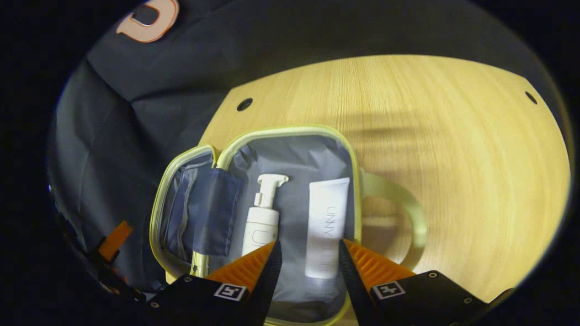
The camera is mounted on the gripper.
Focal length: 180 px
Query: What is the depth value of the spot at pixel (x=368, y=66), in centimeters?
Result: roughly 34.8 centimeters
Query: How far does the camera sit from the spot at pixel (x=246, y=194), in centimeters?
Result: roughly 27.1 centimeters
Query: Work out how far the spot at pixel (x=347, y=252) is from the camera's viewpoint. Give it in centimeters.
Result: roughly 11.3 centimeters
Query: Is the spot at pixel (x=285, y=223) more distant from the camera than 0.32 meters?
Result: nope
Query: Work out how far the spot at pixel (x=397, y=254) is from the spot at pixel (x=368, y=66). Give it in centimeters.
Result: roughly 43.2 centimeters
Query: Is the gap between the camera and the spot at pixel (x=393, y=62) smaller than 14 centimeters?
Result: nope
